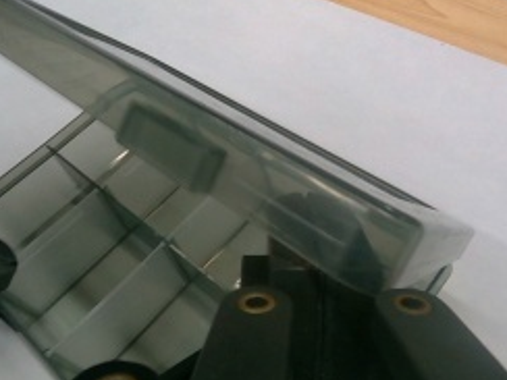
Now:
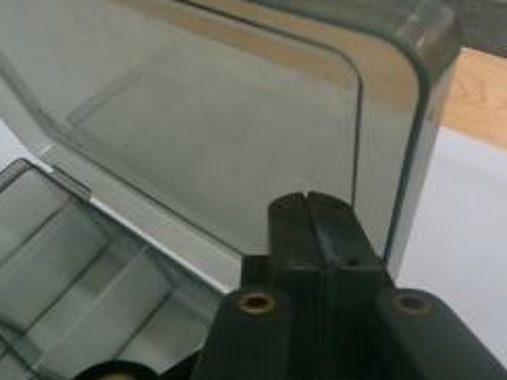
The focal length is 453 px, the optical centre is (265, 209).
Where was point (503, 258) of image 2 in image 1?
out of view
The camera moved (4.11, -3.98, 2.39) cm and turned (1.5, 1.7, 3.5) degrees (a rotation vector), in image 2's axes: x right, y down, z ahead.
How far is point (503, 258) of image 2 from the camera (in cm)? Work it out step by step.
Match in image 1: out of view, so can't triangulate
Depth ≈ 21.3 cm
